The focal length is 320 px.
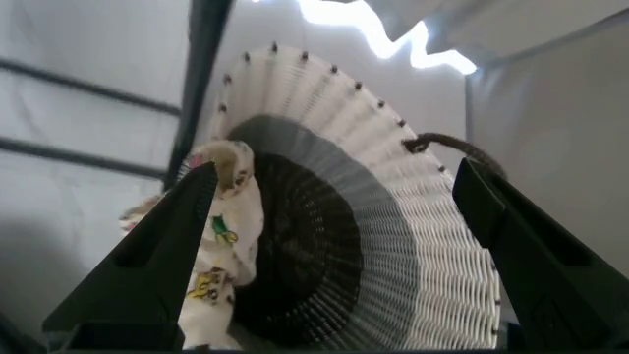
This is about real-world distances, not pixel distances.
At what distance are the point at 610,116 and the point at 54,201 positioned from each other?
124.0cm

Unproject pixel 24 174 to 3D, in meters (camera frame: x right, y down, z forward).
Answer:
(-0.526, -0.007, 0.570)

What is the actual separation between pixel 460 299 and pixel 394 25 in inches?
32.74

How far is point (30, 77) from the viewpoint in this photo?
0.58 metres

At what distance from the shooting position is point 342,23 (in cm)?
88.8

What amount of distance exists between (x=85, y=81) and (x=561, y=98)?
1.16 metres

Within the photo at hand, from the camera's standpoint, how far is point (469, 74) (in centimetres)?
110.8

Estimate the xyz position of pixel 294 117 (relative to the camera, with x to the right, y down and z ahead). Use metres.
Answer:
(-0.026, -0.088, 0.460)

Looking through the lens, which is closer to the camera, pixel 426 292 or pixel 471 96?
pixel 426 292

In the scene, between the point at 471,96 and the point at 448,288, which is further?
the point at 471,96

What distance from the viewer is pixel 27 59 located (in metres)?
0.58

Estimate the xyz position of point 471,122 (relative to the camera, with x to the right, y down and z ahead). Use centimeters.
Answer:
(54.1, -19.1, 107.6)

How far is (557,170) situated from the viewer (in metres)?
0.83

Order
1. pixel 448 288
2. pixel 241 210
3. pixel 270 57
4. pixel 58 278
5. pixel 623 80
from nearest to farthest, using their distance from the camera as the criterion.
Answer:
1. pixel 241 210
2. pixel 270 57
3. pixel 448 288
4. pixel 58 278
5. pixel 623 80

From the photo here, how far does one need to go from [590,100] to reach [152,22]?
107.3 centimetres

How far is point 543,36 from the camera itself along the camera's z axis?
0.90 metres

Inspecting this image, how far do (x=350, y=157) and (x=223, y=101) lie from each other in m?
0.25

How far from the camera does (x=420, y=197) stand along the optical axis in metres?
0.46

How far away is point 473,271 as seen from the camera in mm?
426

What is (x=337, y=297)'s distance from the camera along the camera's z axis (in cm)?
68.4

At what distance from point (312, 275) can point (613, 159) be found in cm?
76.6

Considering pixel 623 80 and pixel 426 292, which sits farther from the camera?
pixel 623 80

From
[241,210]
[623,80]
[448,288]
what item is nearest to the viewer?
[241,210]
